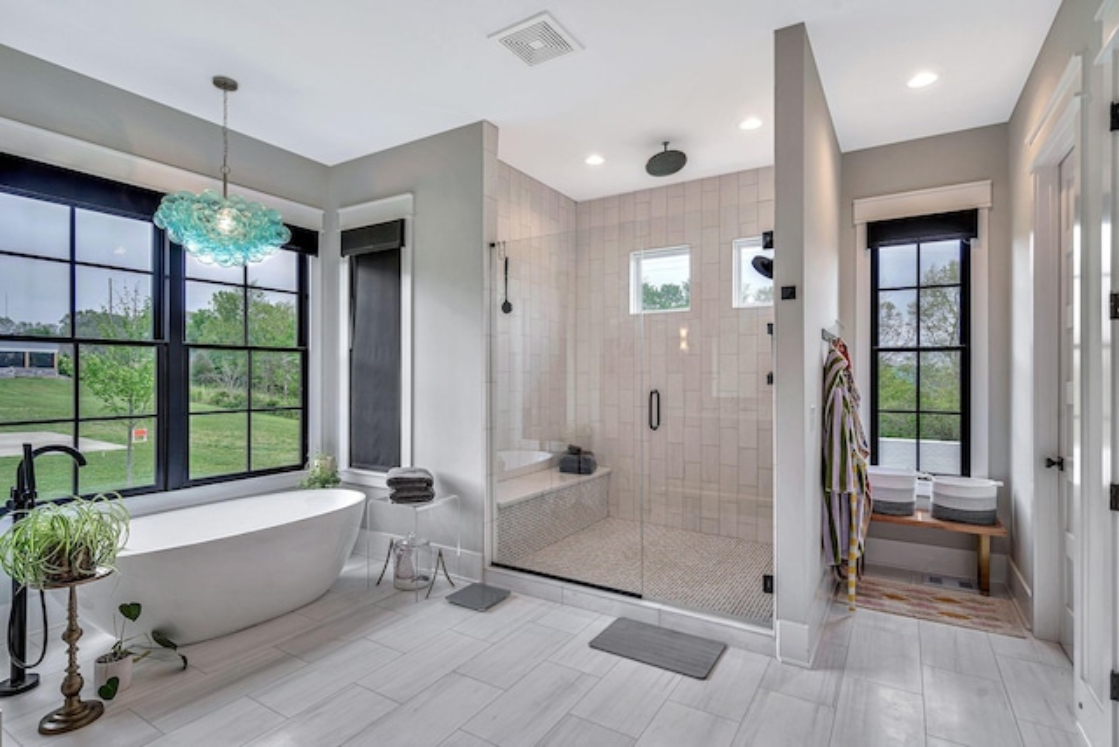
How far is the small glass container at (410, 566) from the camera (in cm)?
350.2
